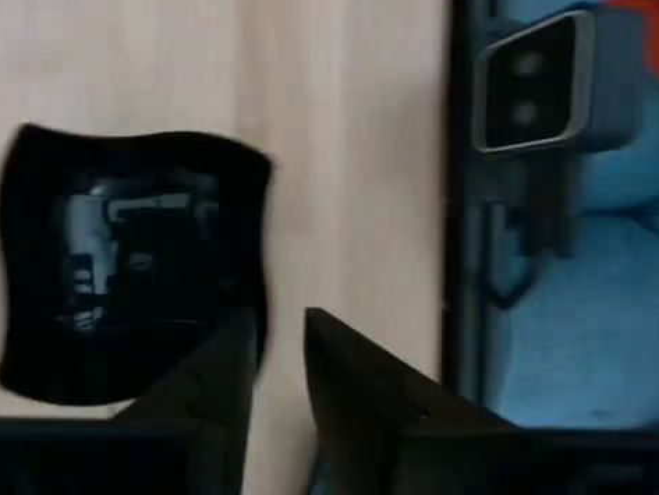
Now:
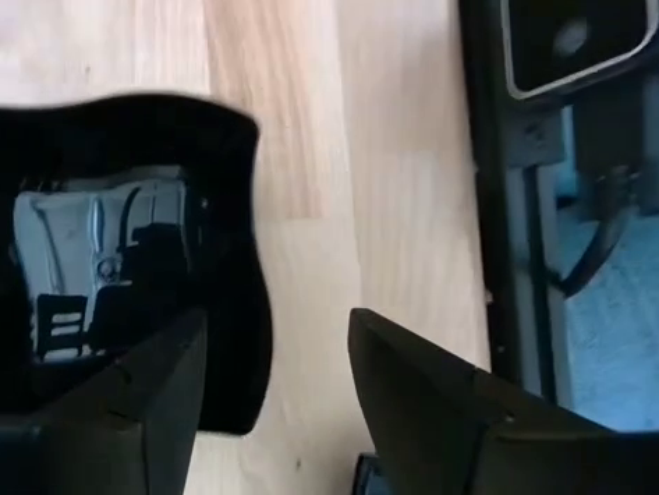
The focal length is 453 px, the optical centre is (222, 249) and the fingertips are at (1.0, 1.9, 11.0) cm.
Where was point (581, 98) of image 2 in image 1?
[527, 158]
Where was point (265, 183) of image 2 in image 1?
[272, 203]
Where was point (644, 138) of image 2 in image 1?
[564, 200]
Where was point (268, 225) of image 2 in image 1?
[272, 236]
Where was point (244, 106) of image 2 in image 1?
[261, 138]
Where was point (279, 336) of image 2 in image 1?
[273, 326]
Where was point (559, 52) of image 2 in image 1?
[514, 120]
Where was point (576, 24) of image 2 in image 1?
[527, 103]
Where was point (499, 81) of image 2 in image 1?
[471, 131]
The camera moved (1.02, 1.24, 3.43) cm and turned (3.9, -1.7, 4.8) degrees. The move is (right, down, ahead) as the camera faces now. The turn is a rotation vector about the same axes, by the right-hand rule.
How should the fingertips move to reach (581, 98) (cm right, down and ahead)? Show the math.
Same point in image 1: (527, 158)
Lens distortion: small
Without the rotation = (527, 158) rotated by (-3.9, 1.7, -4.8) degrees = (535, 162)
Disparity in y = 162 − 98 = 64 px
Pixels from centre = 162 − 249 = -87 px
Depth = (focal length × move down − pixels from centre × move ahead) ÷ disparity = (453 × 1.24 − (-87) × 3.43) ÷ 64 = (561.72 − (-298.41)) ÷ 64 = 860.13 ÷ 64 = 13.4 cm
Right of the camera ≈ 10.8 cm
Down from the camera ≈ -4.5 cm
Offset = (right, down, depth) − fingertips = (10.8, -4.5, 13.4) − (1.0, 1.9, 11.0) = (9.8, -6.4, 2.4) cm
Would the fingertips close on that exact spot? no
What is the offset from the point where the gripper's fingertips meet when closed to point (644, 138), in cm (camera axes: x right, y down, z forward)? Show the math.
Same point in image 1: (564, 200)
Lens distortion: small
Without the rotation = (564, 200) rotated by (-3.9, 1.7, -4.8) degrees = (579, 201)
Disparity in x = 579 − 644 = -65 px
Pixels from centre = 579 − 222 = 357 px
Depth = (focal length × move right − pixels from centre × move ahead) ÷ disparity = (453 × 1.02 − 357 × 3.43) ÷ (-65) = (462.06 − 1224.51) ÷ (-65) = -762.45 ÷ (-65) = 11.7 cm
Right of the camera = (x − centre x) × depth ÷ focal length = (644 − 222) × 11.7 ÷ 453 = 10.9 cm
Down from the camera = (y − centre y) × depth ÷ focal length = (138 − 249) × 11.7 ÷ 453 = -2.9 cm
Offset = (right, down, depth) − fingertips = (10.9, -2.9, 11.7) − (1.0, 1.9, 11.0) = (9.9, -4.8, 0.7) cm
Would the fingertips close on that exact spot? no
